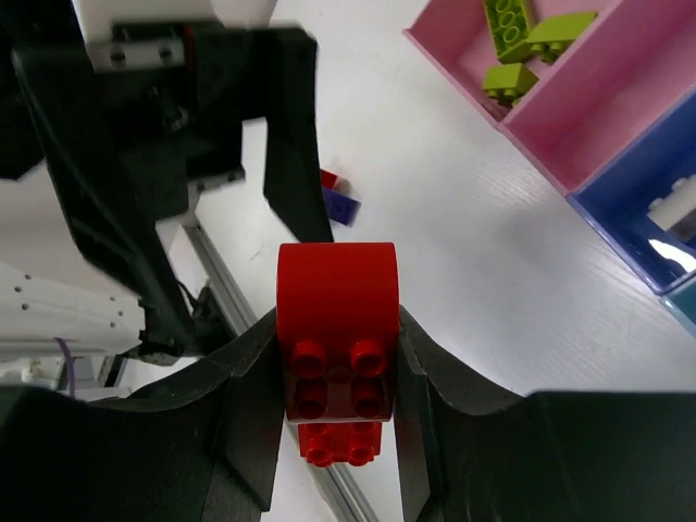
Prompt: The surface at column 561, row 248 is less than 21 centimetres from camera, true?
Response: no

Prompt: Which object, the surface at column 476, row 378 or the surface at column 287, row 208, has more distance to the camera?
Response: the surface at column 287, row 208

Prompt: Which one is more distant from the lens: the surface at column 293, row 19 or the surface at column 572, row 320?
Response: the surface at column 293, row 19

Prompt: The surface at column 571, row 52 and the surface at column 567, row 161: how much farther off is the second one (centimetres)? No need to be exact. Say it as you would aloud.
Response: six centimetres

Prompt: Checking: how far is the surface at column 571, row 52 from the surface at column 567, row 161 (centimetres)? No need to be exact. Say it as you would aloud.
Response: nine centimetres

